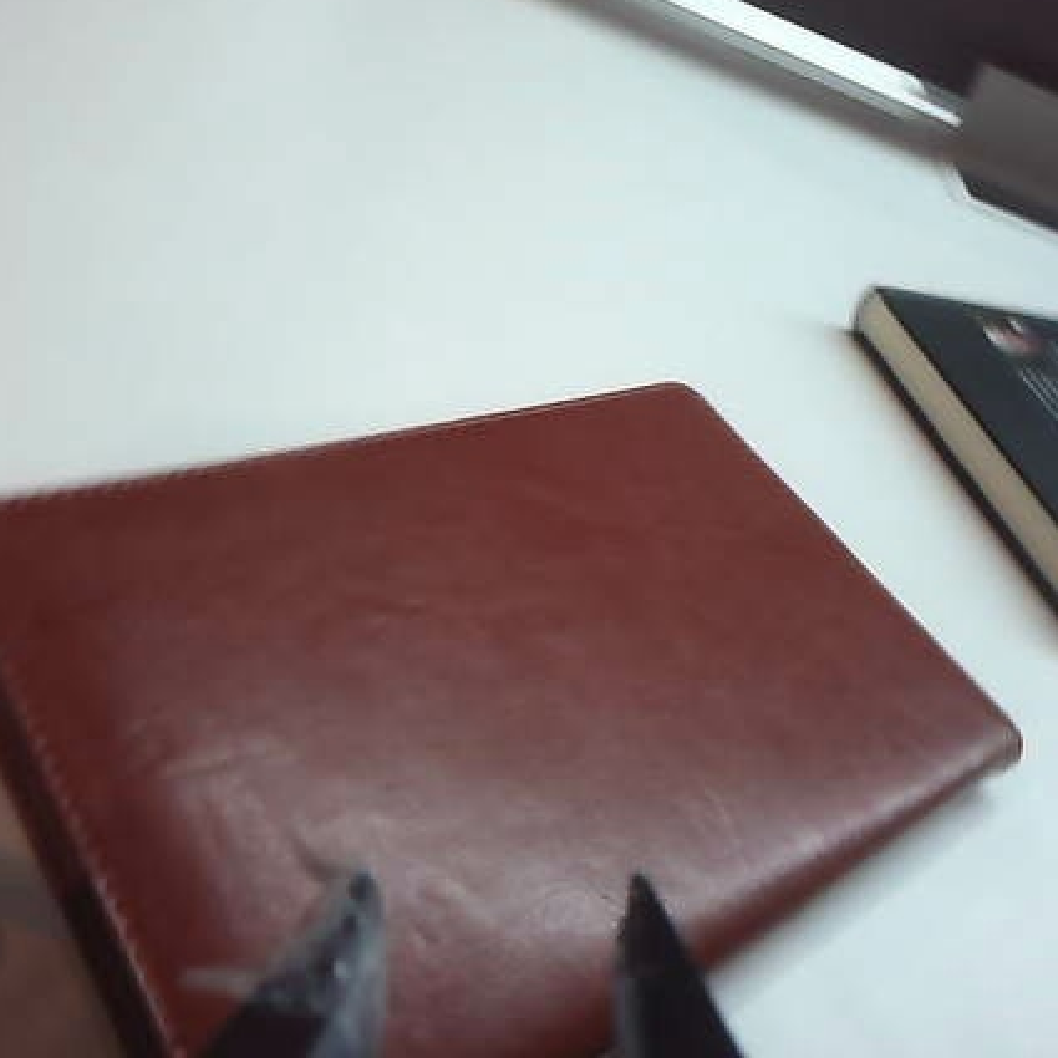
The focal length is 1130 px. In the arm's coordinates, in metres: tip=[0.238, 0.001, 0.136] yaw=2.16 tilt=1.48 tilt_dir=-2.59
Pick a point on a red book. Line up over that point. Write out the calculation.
Red book: pixel (464, 660)
Spot straight below the gripper: below the picture
Gap right in the picture ≈ 0.009 m
Gap up in the picture ≈ 0.119 m
Picture right, in the arm's axes = (cos(yaw), sin(yaw)) = (cos(2.16), sin(2.16)) = (-0.556, 0.831)
Picture up, in the arm's axes = (-sin(yaw), cos(yaw)) = (-0.831, -0.556)
Move = gap right * picture right + gap up * picture up = 0.009 * (-0.556, 0.831) + 0.119 * (-0.831, -0.556) = (-0.104, -0.059) m
Target = tip + move = (0.238, 0.001) + (-0.104, -0.059) = (0.134, -0.058) m
Distance to move = sqrt((-0.104)^2 + (-0.059)^2) = 0.120 m
Lined up before the move (within 0.02 m)? 0.120 >= 0.02, so no
